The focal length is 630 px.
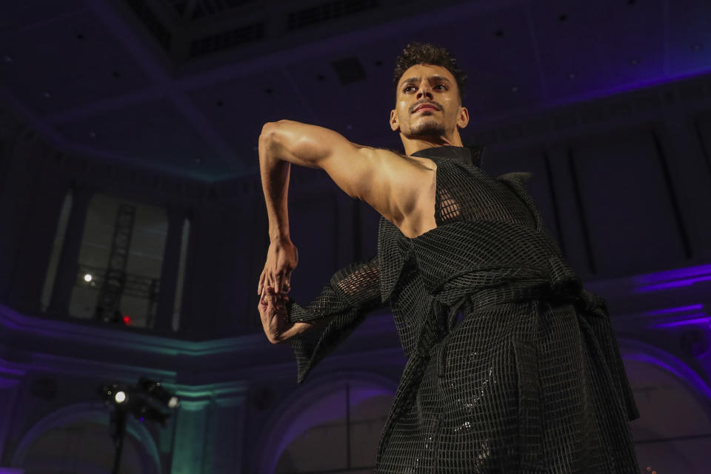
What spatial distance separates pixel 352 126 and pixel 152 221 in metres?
5.10

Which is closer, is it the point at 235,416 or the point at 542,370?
the point at 542,370

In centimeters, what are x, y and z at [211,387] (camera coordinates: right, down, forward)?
(-252, 264, 1099)

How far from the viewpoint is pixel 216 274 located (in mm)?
12523

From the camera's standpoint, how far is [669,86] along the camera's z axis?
1074cm

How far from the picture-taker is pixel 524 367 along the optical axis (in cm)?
104

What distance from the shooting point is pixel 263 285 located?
163 centimetres

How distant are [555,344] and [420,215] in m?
0.38

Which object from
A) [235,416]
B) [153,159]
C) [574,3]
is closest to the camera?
[574,3]

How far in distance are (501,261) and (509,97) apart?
1040cm

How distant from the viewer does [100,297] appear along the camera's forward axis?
11.8 m

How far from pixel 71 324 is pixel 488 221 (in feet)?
35.1

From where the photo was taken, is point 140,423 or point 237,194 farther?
point 237,194

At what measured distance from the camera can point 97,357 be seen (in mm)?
10641

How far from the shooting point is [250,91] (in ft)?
35.4

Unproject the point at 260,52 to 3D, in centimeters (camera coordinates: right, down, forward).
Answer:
(-155, -299, 1022)

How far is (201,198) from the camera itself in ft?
43.7

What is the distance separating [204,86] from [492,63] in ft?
15.8

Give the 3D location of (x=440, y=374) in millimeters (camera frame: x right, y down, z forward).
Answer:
(154, 249, 1139)

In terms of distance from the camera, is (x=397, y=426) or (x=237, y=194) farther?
(x=237, y=194)

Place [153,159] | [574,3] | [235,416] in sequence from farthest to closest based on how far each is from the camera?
[153,159] > [235,416] > [574,3]

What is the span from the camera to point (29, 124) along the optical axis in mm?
11266

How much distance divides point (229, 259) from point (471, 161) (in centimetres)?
1141
